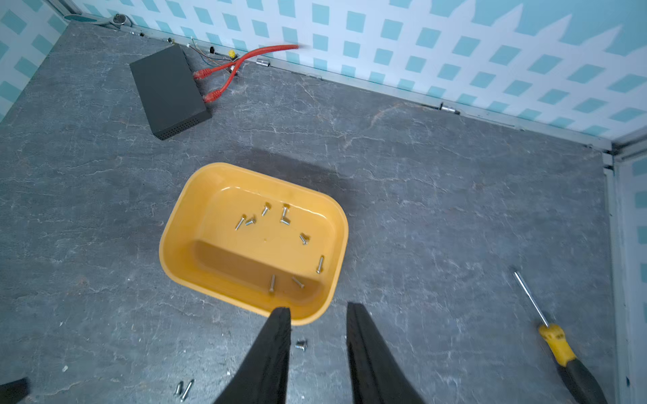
fingertips to the yellow-handled screwdriver at x=580, y=382, forward component along the gripper's pointing direction only? Round it.
0.10 metres

Lateral shift needed to align the end effector with the yellow-handled screwdriver at x=580, y=382? Round it.
0.34 metres right

Find how much the yellow-handled screwdriver at x=580, y=382 is above or below the end effector axis, per the wrist camera. Round it.
0.25 metres down

